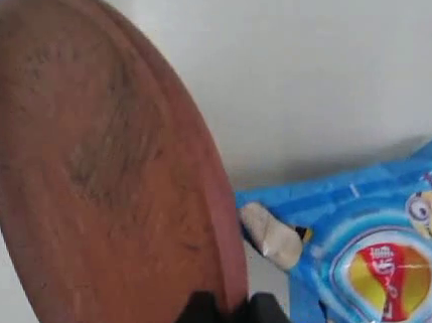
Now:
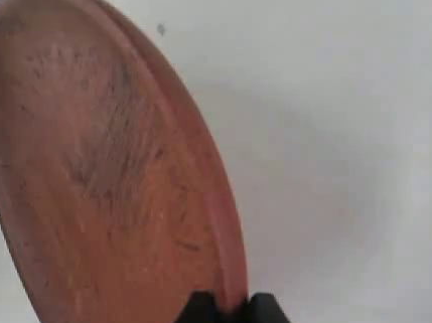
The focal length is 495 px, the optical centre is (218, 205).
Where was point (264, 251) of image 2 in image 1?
hidden
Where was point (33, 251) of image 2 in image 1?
moved
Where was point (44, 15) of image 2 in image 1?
moved
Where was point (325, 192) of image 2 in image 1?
hidden
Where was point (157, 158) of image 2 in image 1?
moved
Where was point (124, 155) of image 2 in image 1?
moved
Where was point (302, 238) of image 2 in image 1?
hidden
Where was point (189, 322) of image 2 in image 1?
on the gripper
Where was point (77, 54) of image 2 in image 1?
moved
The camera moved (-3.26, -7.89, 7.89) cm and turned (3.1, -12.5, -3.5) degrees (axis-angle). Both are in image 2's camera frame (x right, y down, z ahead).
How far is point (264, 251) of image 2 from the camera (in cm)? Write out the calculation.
In image 1: hidden, so can't triangulate
Depth ≈ 21.6 cm
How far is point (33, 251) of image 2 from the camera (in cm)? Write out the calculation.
In image 1: it moved, so can't triangulate
Depth ≈ 18.6 cm
